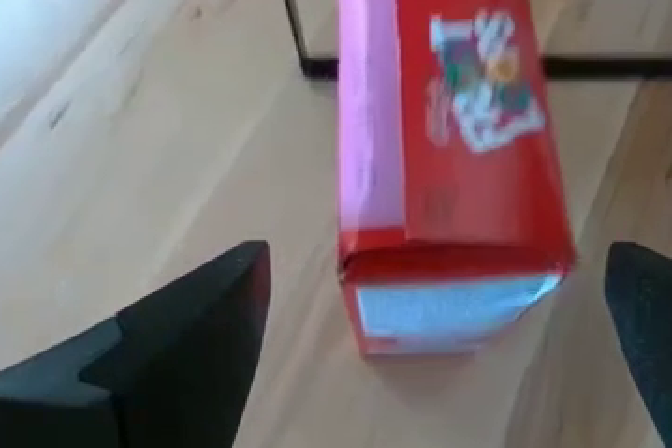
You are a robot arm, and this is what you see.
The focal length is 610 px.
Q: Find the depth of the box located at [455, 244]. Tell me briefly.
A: The depth of the box is 10.2cm.
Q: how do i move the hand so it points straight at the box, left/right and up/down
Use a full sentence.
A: You point straight at the box after moving 0.1cm right and 0.8cm up.
